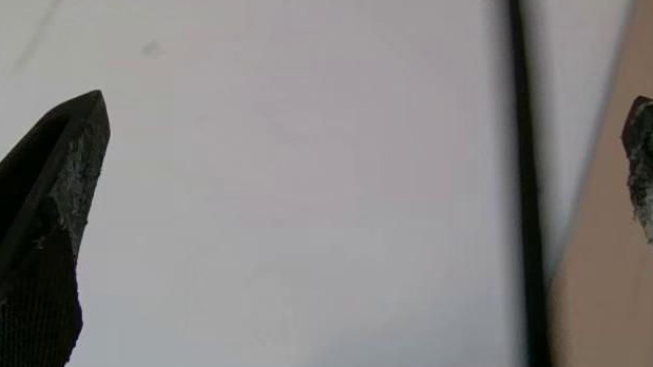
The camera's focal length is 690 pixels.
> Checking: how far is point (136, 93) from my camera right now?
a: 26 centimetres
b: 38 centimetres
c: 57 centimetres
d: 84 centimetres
b
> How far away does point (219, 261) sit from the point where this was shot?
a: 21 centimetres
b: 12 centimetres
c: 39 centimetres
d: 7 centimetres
c
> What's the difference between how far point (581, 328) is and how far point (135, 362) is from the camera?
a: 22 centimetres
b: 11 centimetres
b
